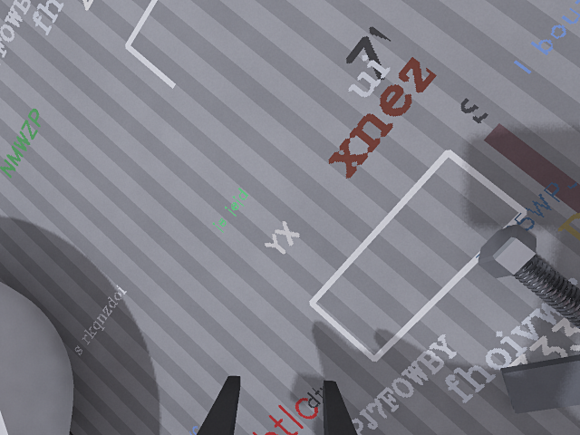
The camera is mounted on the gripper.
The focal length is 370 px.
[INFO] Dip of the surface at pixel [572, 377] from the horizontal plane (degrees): 0
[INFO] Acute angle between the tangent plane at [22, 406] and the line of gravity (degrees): 19
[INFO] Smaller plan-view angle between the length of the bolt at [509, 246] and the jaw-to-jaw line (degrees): 36
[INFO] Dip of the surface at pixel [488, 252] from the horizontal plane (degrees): 89
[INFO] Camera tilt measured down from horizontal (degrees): 75
